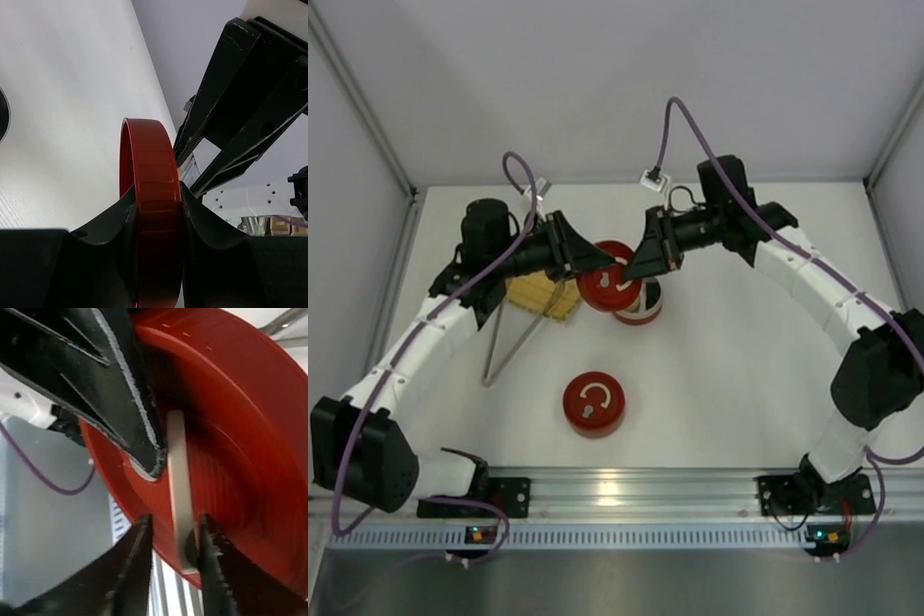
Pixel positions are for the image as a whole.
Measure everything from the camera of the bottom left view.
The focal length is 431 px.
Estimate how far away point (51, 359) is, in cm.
15.6
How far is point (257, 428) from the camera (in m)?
0.111
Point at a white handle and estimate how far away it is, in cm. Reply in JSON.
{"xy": [178, 480], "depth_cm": 12.8}
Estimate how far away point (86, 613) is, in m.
0.068
